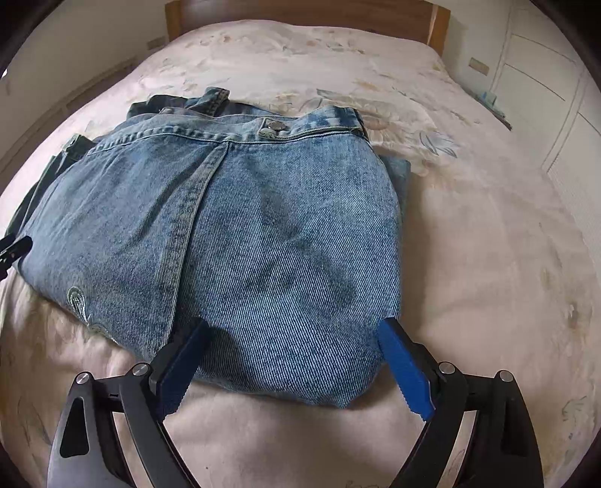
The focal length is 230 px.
Q: Which is the more faraway one, the spot at (400, 254) or the spot at (404, 145)?
A: The spot at (404, 145).
Q: How far back from the lens is the spot at (332, 384)?
A: 3.4 in.
Q: Where along the depth axis is the spot at (368, 199), counting from the camera?
A: 5.3 in.
Q: Estimate the distance from the camera to the spot at (303, 363).
A: 3.6 in.
Q: When you look at this picture and think about how far things are from the camera, which would you say is nearer, the spot at (166, 179) or the spot at (417, 306)?
A: The spot at (417, 306).
